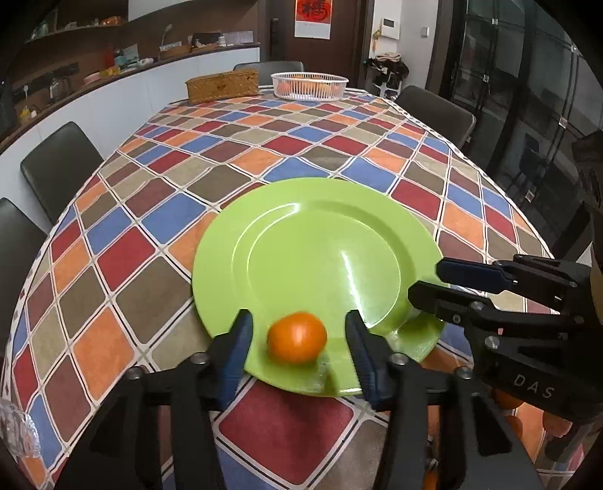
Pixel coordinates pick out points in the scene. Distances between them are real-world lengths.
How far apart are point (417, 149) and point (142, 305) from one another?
1.717ft

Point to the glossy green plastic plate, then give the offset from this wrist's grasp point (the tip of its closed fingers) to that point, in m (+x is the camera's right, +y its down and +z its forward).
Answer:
[320, 241], offset (0.021, -0.048, 0.085)

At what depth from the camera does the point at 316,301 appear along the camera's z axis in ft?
0.58

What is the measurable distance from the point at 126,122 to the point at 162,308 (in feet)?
5.05

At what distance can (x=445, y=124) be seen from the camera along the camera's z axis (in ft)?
1.61

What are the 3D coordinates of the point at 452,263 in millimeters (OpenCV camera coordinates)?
(105, 5, 133)

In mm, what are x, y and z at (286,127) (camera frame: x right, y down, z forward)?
(-25, -262, 422)

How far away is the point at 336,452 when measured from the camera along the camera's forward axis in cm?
10.9

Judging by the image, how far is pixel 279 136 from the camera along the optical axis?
391 millimetres

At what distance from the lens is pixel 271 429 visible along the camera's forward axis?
11.9cm

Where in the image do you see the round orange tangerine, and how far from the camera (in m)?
(298, 337), 0.122 m

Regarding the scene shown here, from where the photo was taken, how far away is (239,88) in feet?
2.06

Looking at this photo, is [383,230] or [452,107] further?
[452,107]

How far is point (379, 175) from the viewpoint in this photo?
313 mm

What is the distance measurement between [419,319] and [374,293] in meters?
0.04

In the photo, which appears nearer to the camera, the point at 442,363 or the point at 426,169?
the point at 442,363

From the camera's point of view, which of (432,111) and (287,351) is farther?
(432,111)

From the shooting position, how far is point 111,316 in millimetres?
158

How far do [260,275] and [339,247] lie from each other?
0.08 m
